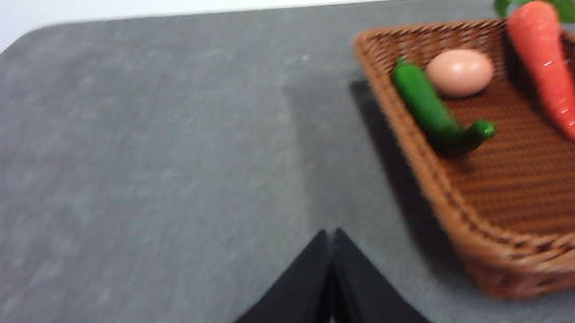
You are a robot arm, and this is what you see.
Would pulling the carrot @ (546, 62) toward the green pepper @ (433, 107) mean dragging it to the left in the image?

yes

If the green pepper @ (433, 107) slid into the carrot @ (546, 62), which way would the carrot @ (546, 62) get knocked from the camera's view, right or left?

right

To get the brown wicker basket @ (531, 192) more centred, should the arm rotate the camera a bit right?

yes

